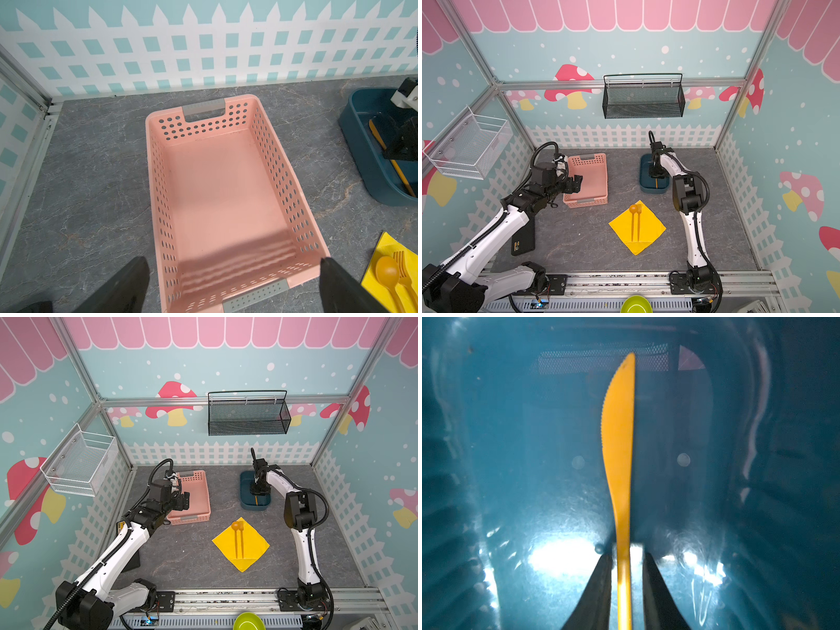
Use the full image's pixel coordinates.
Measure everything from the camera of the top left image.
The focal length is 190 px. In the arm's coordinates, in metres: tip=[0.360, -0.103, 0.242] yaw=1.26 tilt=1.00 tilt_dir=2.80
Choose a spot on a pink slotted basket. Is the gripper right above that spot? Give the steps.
Pink slotted basket: pixel (280, 174)
Going straight down, the gripper lands at: (224, 277)
Error right in the picture ≈ 0.094 m
Error up in the picture ≈ 0.143 m
Picture right, in the arm's axes = (cos(yaw), sin(yaw)) = (cos(1.26), sin(1.26)) = (0.306, 0.952)
Picture up, in the arm's axes = (-sin(yaw), cos(yaw)) = (-0.952, 0.306)
Move = error right × picture right + error up × picture up = 0.094 × (0.306, 0.952) + 0.143 × (-0.952, 0.306) = (-0.107, 0.133) m
Target = tip + move = (0.360, -0.103) + (-0.107, 0.133) = (0.253, 0.030) m
Distance to move = √((-0.107)² + 0.133²) = 0.171 m
Lined up (within 0.02 m)? 0.171 ≥ 0.02, so no
